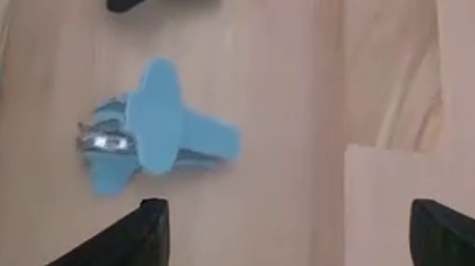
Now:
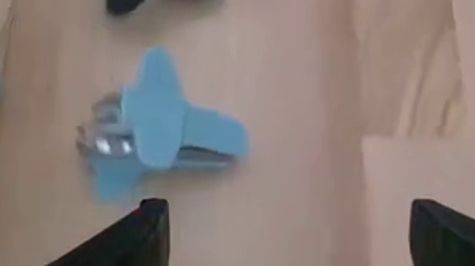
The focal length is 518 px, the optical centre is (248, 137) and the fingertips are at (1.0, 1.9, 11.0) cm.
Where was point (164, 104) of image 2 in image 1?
[167, 111]
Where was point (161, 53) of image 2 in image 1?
[165, 61]
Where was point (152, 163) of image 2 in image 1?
[152, 168]
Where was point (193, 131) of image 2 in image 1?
[191, 137]
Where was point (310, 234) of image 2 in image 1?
[291, 236]
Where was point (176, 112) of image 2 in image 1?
[176, 118]
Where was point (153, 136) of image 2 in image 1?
[155, 141]
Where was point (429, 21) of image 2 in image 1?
[416, 33]
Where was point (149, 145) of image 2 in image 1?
[150, 151]
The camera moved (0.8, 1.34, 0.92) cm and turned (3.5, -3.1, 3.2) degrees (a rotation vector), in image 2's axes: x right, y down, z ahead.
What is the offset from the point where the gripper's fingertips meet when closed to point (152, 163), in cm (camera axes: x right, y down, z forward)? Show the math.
Match in image 1: (152, 168)
Lens distortion: small
Corrected for the turn = (152, 168) rotated by (-3.5, 3.1, -3.2) degrees = (183, 204)
Disparity in y = 204 - 163 = 41 px
Pixels from centre = 204 - 137 = 67 px
Depth = (focal length * move down - pixels from centre * move ahead) / disparity = (518 * 1.34 - 67 * 0.92) / 41 = (694.12 - 61.64) / 41 = 632.48 / 41 = 15.4 cm
Right of the camera = (x - centre x) * depth / focal length = (152 - 248) * 15.4 / 518 = -2.9 cm
Down from the camera = (y - centre y) * depth / focal length = (163 - 137) * 15.4 / 518 = 0.8 cm
Offset = (right, down, depth) - fingertips = (-2.9, 0.8, 15.4) - (1.0, 1.9, 11.0) = (-3.9, -1.1, 4.4) cm
Between the fingers? no
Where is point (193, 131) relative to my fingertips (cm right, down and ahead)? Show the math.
Match in image 1: (191, 137)
Lens distortion: small
Corrected for the turn = (191, 137) rotated by (-3.5, 3.1, -3.2) degrees = (220, 171)
Disparity in y = 171 - 131 = 40 px
Pixels from centre = 171 - 137 = 34 px
Depth = (focal length * move down - pixels from centre * move ahead) / disparity = (518 * 1.34 - 34 * 0.92) / 40 = (694.12 - 31.28) / 40 = 662.84 / 40 = 16.6 cm
Right of the camera = (x - centre x) * depth / focal length = (193 - 248) * 16.6 / 518 = -1.8 cm
Down from the camera = (y - centre y) * depth / focal length = (131 - 137) * 16.6 / 518 = -0.2 cm
Offset = (right, down, depth) - fingertips = (-1.8, -0.2, 16.6) - (1.0, 1.9, 11.0) = (-2.8, -2.1, 5.6) cm
Between the fingers? no
